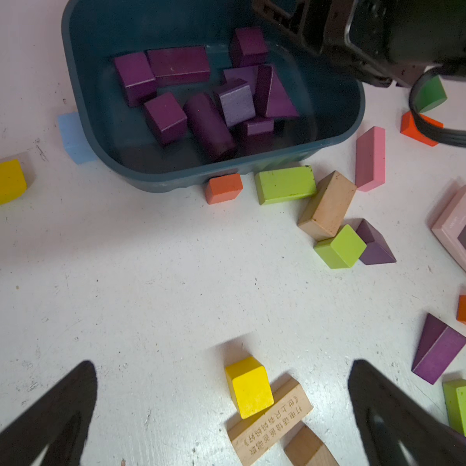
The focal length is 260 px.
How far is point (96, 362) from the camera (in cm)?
21.4
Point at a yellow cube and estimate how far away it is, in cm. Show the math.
Location: (248, 382)
Edges: (231, 394), (267, 378)
Span in the image = √((267 - 231)² + (394 - 378)²) = 39 px
Actual span ≈ 3.2 cm
Depth = focal length · actual span / span in the image = 260 · 3.2 / 39 = 21.3 cm
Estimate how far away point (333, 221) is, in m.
0.25
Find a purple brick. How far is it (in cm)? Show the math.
Location: (136, 78)
Edges: (120, 83), (152, 73)
Span in the image = √((152 - 120)² + (83 - 73)²) = 34 px
Actual span ≈ 3.0 cm
Depth = focal length · actual span / span in the image = 260 · 3.0 / 34 = 22.9 cm
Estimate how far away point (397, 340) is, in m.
0.28
